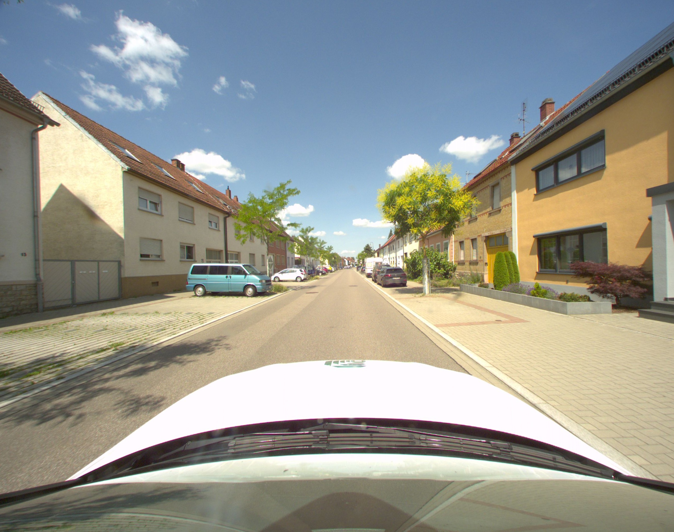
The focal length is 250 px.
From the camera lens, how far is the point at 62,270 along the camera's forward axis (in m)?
10.6

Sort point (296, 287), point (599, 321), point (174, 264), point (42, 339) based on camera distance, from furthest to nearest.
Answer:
1. point (296, 287)
2. point (174, 264)
3. point (599, 321)
4. point (42, 339)

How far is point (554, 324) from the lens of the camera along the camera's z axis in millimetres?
5921

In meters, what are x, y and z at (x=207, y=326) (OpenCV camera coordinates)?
(-3.55, 1.62, 6.64)

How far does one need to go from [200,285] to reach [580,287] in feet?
57.4

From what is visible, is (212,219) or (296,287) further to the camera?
(212,219)

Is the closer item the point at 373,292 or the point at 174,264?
the point at 373,292

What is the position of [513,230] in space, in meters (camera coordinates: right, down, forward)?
(8.99, -1.74, 13.20)

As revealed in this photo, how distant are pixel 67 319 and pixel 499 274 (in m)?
16.1

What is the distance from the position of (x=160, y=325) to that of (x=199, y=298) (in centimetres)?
681

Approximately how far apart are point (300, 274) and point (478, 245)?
17830mm

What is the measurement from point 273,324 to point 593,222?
1130 cm

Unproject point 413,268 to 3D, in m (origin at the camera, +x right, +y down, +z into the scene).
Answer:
(6.57, 0.33, 22.93)

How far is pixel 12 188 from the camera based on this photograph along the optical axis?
895 cm

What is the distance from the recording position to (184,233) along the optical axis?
1835cm

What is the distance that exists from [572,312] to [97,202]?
824 inches

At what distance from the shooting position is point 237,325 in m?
6.90

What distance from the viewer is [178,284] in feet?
57.5

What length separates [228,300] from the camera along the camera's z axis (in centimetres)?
1225

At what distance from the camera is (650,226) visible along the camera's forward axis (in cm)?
625

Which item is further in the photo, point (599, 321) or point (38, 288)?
point (38, 288)

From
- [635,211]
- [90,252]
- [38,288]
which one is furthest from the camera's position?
[90,252]

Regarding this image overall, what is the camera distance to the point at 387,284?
17.5 m
